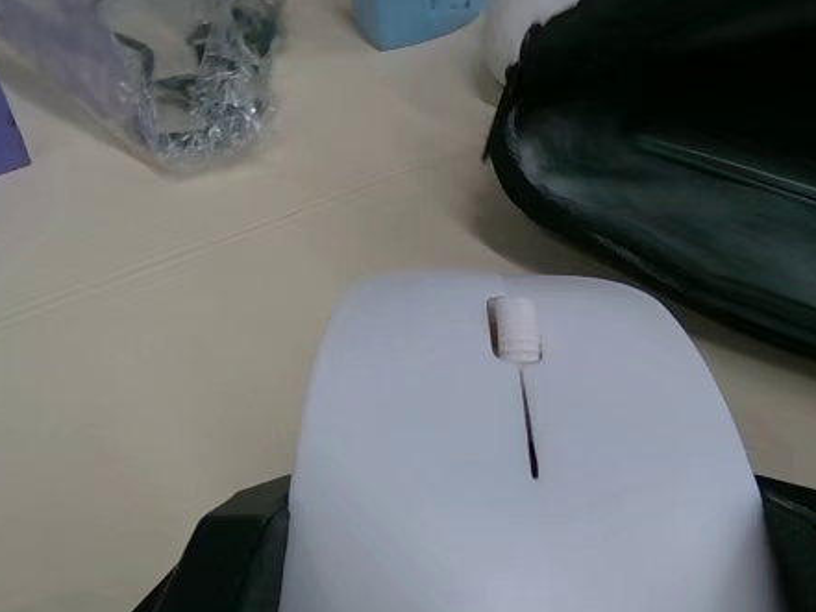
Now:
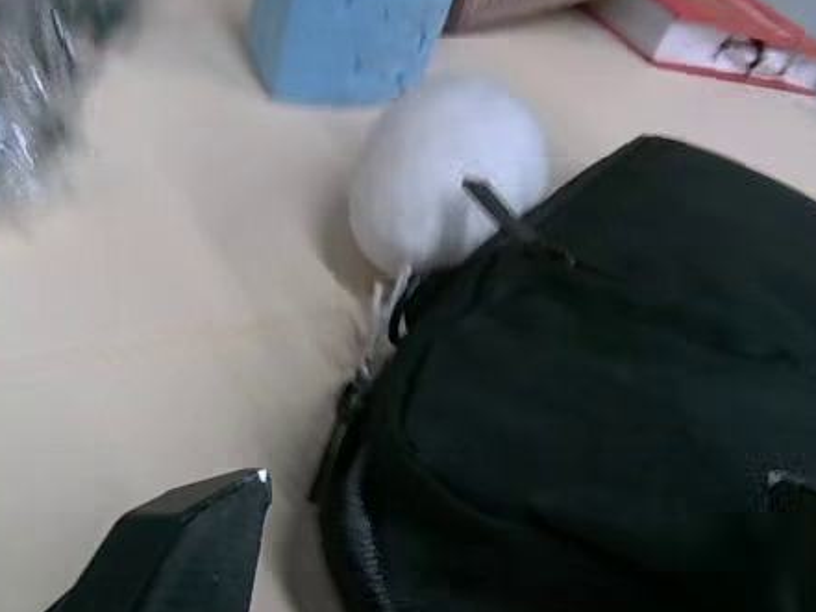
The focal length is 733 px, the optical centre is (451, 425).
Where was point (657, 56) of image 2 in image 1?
out of view
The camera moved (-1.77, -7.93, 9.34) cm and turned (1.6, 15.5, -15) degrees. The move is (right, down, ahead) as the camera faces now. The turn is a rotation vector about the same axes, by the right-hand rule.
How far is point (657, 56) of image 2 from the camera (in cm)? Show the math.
Match in image 1: out of view, so can't triangulate
Depth by eye ≈ 54.8 cm
